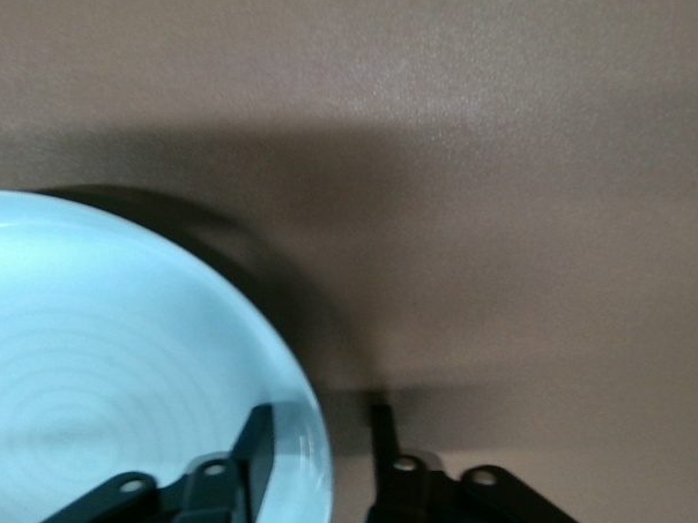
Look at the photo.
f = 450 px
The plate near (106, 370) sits 6 inches from the camera.
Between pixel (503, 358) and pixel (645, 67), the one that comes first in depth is pixel (645, 67).
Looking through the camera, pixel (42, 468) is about 6 inches away.
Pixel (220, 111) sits 5 inches from the camera.
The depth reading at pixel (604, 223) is 5 inches.
